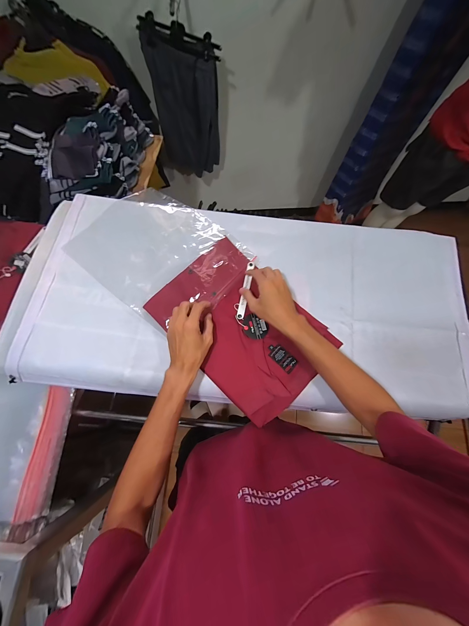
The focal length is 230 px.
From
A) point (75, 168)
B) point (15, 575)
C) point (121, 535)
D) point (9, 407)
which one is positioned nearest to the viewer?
point (121, 535)

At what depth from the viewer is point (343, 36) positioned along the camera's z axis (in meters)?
1.01

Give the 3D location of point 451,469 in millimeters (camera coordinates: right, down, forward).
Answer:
(223, 160, 240)

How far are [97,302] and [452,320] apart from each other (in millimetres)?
796

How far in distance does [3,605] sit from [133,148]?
105.0 centimetres

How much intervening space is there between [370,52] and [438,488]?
5.326 feet

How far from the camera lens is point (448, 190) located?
1.17 m

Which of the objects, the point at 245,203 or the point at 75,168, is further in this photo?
the point at 245,203

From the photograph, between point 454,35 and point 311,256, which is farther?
point 454,35

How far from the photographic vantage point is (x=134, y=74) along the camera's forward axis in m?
1.07

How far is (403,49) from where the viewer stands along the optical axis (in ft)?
3.03

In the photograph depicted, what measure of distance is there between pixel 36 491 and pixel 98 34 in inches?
60.32

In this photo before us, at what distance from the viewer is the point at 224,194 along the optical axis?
1.56 m

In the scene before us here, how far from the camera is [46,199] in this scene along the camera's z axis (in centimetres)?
68.3

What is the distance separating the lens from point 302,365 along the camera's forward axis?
491 mm

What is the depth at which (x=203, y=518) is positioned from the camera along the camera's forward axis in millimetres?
257

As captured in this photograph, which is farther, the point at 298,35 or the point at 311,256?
the point at 298,35

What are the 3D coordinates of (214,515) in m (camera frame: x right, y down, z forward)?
(-0.022, 0.219, 0.253)

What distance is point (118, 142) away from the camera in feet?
2.27

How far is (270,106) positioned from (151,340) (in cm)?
144.1

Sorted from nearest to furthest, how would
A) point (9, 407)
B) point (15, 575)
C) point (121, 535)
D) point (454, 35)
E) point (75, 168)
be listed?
1. point (121, 535)
2. point (15, 575)
3. point (9, 407)
4. point (75, 168)
5. point (454, 35)

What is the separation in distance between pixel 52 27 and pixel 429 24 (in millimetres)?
1361

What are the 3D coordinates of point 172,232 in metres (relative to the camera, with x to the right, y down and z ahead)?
(-0.156, -0.203, 0.588)
